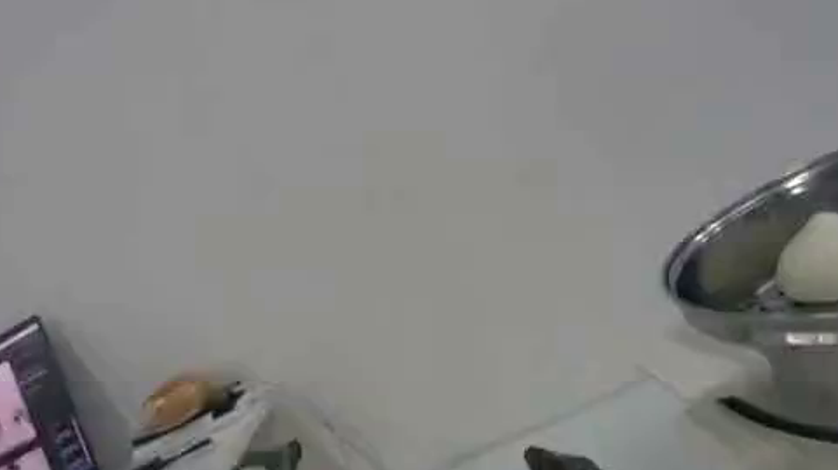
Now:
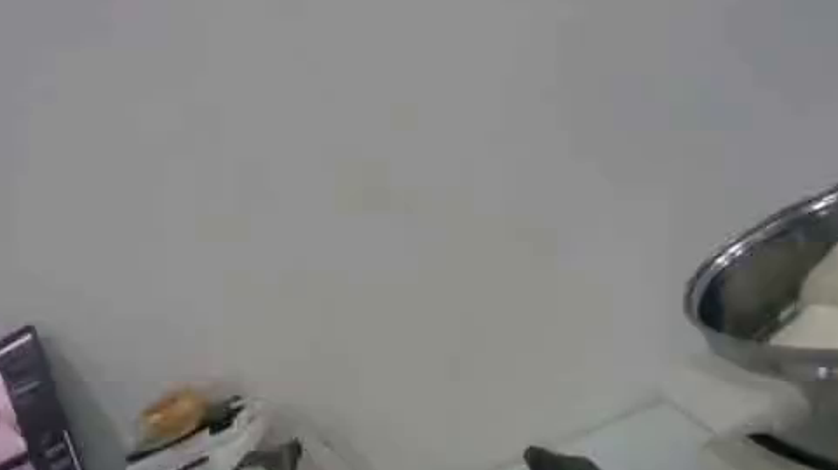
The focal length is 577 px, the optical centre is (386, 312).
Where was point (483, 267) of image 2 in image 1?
[476, 249]
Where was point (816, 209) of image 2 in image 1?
[789, 187]
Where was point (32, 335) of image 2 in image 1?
[38, 325]
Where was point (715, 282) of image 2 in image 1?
[694, 258]
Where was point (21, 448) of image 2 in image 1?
[31, 434]
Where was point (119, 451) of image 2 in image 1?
[125, 435]
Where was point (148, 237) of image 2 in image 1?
[149, 227]
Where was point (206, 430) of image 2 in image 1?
[209, 414]
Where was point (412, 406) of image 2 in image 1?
[409, 387]
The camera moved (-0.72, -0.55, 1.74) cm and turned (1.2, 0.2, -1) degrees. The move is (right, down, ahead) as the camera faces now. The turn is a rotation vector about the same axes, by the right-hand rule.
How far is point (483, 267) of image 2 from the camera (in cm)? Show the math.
Same point in image 1: (476, 249)
Lens distortion: small
Corrected for the turn = (476, 249) rotated by (-1.2, -0.2, 1) degrees = (475, 263)
Disparity in x = 475 − 483 = -8 px, too small to triangulate
Estimated depth ≈ 68.5 cm
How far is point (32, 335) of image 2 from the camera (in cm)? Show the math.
Same point in image 1: (38, 325)
Lens distortion: small
Corrected for the turn = (38, 325) rotated by (-1.2, -0.2, 1) degrees = (35, 331)
Disparity in y = 331 − 335 = -4 px, too small to triangulate
Estimated depth ≈ 75.1 cm
